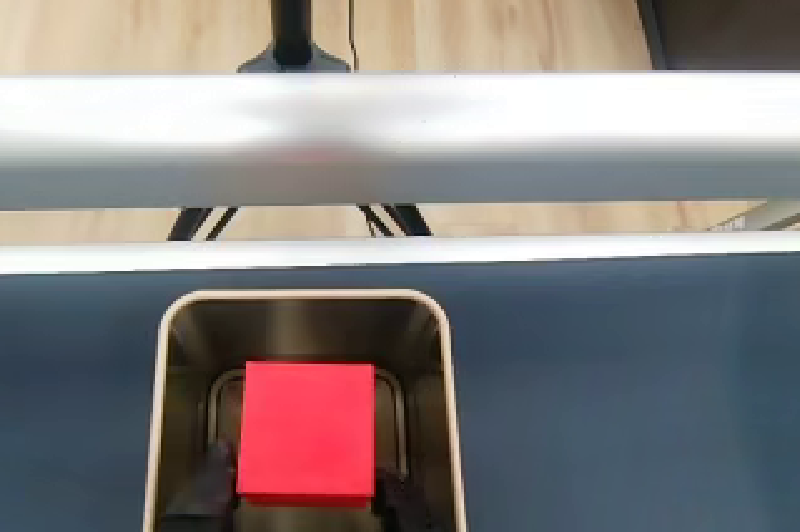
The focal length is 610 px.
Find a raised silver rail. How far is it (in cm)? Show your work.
Location: (347, 139)
Edges: (344, 77), (346, 205)
Size in the image = √((346 - 344)² + (205 - 77)²) = 128 px
Real size ≈ 3.6 cm
Depth = focal length × real size / size in the image = 610 × 3.6 / 128 = 17.2 cm
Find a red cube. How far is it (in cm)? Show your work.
Location: (309, 430)
Edges: (305, 362), (305, 505)
Size in the image = 505 - 362 = 143 px
Real size ≈ 3.5 cm
Depth = focal length × real size / size in the image = 610 × 3.5 / 143 = 14.9 cm
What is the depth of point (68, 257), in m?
0.244
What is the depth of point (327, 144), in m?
0.168
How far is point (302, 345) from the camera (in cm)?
18.4
